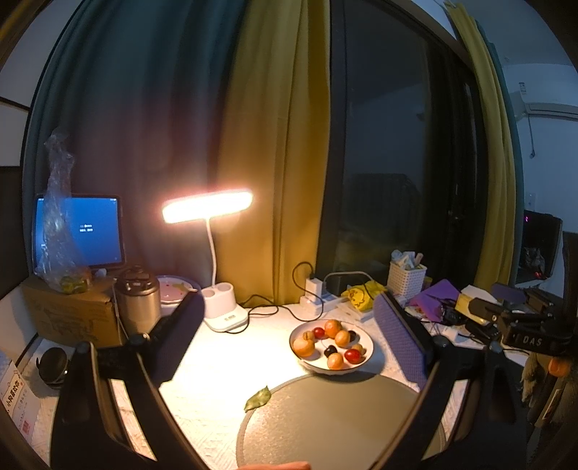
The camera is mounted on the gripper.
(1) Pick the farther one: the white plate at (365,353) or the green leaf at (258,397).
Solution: white plate
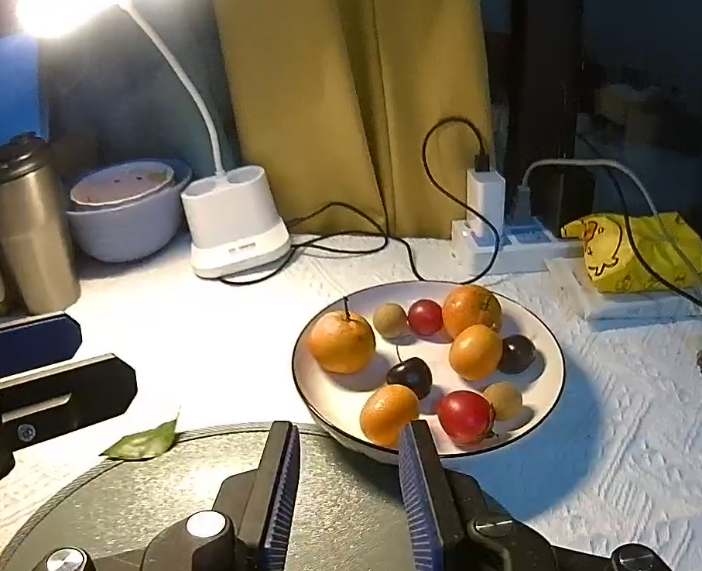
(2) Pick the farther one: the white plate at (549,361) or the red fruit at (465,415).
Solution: white plate
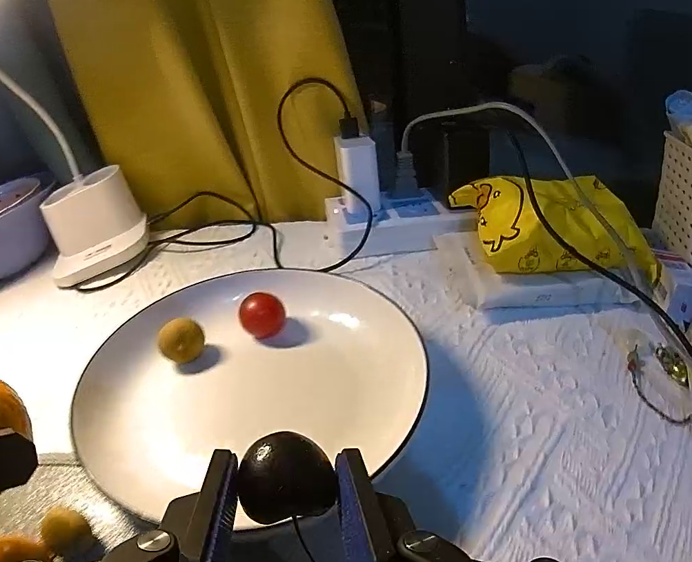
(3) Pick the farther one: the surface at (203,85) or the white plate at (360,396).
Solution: surface at (203,85)
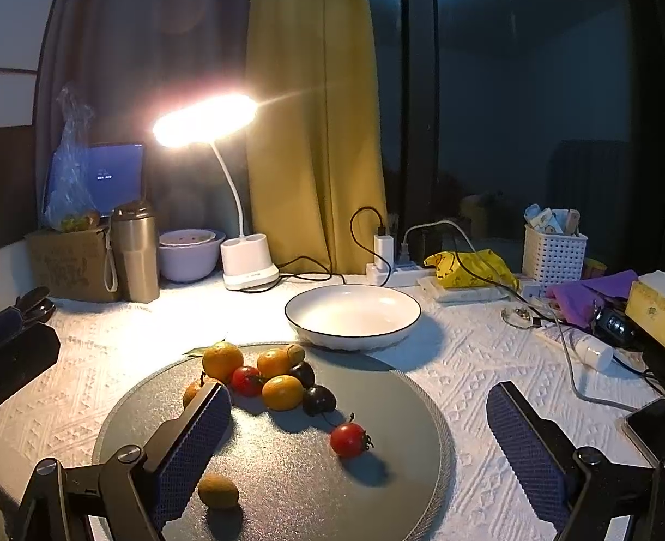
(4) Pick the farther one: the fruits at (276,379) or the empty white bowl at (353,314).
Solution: empty white bowl
